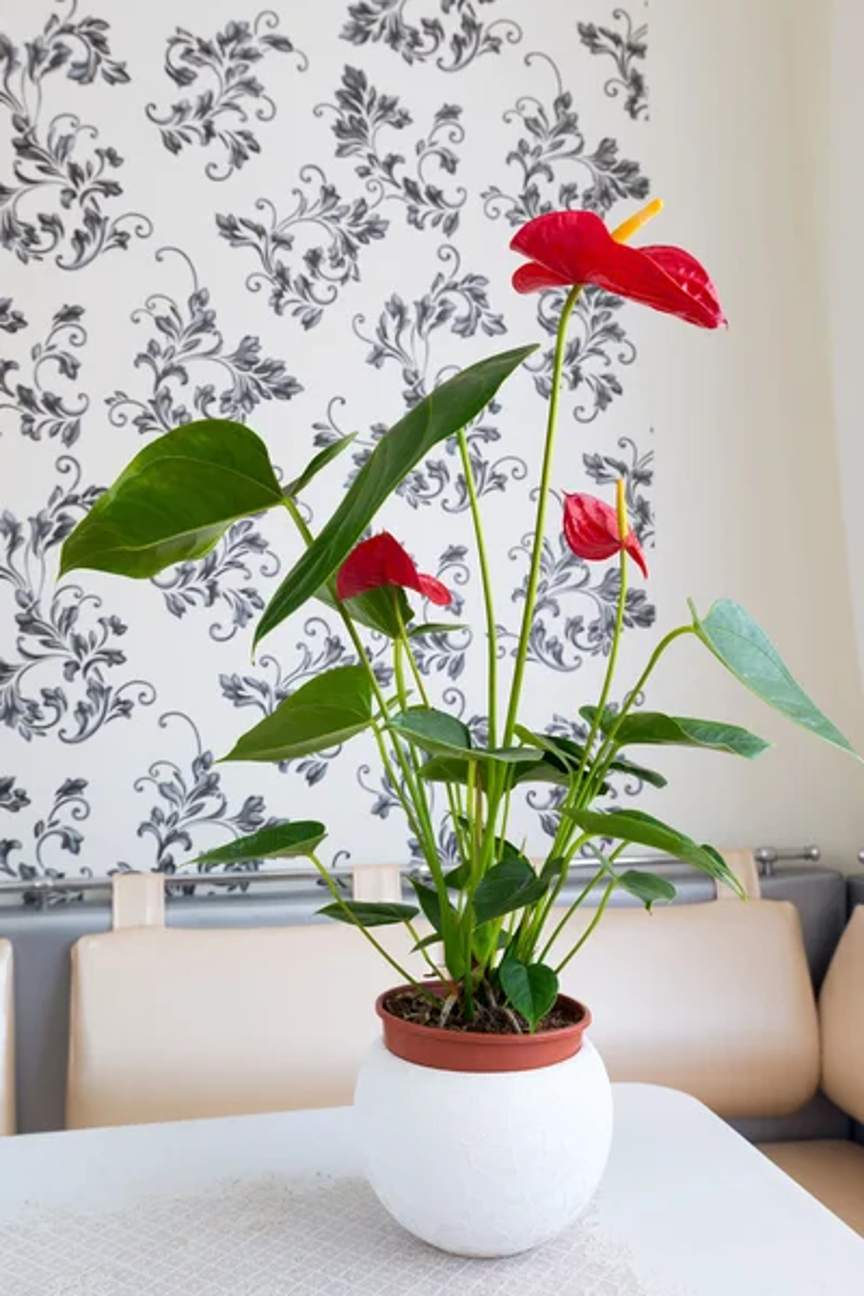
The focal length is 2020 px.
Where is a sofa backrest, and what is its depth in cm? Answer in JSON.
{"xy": [327, 994], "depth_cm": 189.7}
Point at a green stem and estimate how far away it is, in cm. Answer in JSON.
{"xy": [538, 517], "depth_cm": 120.1}
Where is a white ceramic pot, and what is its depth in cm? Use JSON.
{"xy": [484, 1148], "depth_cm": 121.9}
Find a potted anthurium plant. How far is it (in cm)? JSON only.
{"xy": [495, 912], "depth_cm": 118.7}
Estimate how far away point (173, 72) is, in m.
2.08
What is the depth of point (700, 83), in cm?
221.2
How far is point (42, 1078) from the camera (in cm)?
190.8
